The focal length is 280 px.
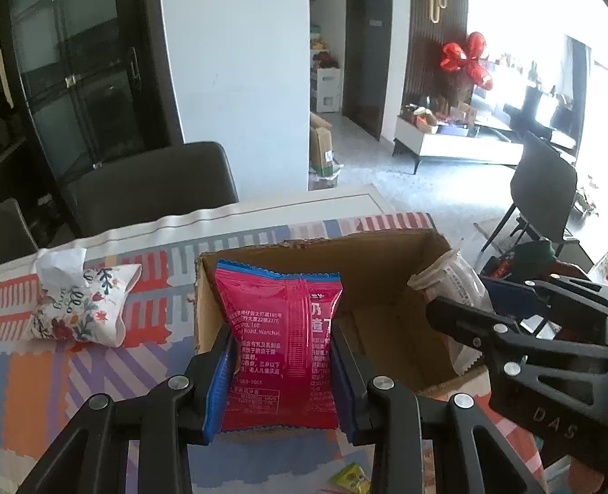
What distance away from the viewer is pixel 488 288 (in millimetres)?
136

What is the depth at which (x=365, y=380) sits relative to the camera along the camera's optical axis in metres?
0.08

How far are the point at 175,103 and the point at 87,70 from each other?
1.680ft

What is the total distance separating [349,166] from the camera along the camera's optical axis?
219.7cm

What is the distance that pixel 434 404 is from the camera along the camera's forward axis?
6.8 centimetres

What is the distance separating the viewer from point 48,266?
26.6 cm

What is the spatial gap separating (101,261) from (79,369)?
214mm

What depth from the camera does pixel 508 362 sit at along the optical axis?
0.08 m

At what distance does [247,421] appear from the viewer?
3.58 inches

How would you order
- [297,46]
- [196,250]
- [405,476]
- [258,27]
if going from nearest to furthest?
[405,476] < [196,250] < [258,27] < [297,46]

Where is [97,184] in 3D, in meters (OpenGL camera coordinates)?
(-0.449, 0.145, -0.472)

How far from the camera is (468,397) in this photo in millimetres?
65

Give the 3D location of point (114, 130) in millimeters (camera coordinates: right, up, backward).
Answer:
(-906, 593, -1030)

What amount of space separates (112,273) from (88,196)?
282 millimetres

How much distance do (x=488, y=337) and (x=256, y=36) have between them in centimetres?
123.8

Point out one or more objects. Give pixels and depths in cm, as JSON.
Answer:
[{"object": "pink packet", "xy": [278, 341], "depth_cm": 9.5}, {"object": "cardboard box", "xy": [391, 351], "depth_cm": 31.4}]

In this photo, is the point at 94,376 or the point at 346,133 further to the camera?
the point at 346,133

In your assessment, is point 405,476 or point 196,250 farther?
point 196,250
